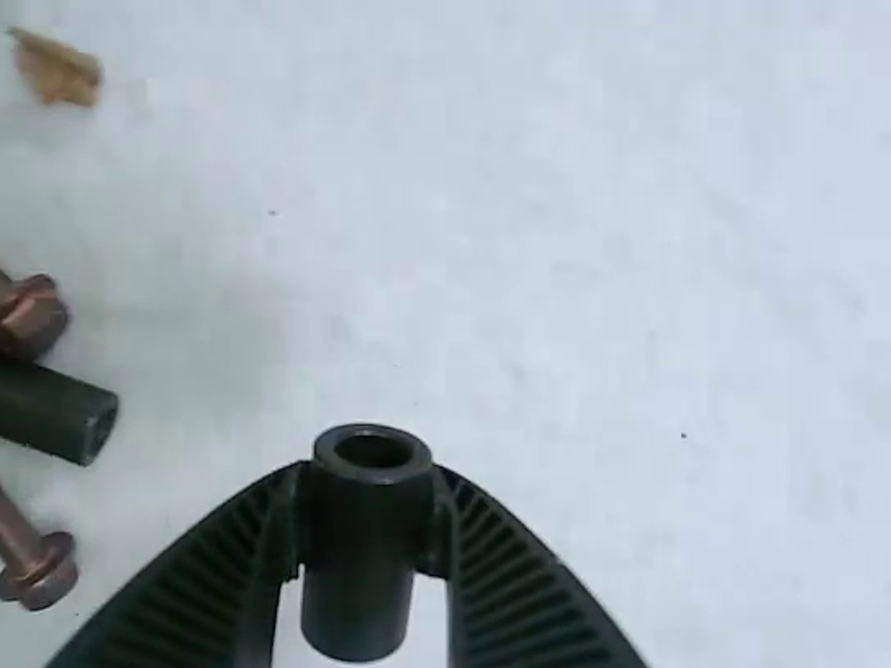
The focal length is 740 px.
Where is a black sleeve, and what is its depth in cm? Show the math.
Location: (367, 565)
Opposite edges: (373, 661), (384, 426)
Size in pixels = √((384 − 373)² + (661 − 426)²) = 235 px
Actual size ≈ 4.3 cm
Distance from the camera = focal length × actual size / size in pixels = 740 × 4.3 / 235 = 13.5 cm
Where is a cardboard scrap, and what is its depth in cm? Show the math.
Location: (58, 69)
Opposite edges: (15, 59), (98, 89)
Size in pixels = √((98 − 15)² + (89 − 59)²) = 88 px
Actual size ≈ 1.9 cm
Distance from the camera = focal length × actual size / size in pixels = 740 × 1.9 / 88 = 16.0 cm
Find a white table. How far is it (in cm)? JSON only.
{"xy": [580, 246], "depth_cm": 17.1}
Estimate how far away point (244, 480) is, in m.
0.184
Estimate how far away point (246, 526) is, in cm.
11.6
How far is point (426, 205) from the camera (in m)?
0.168
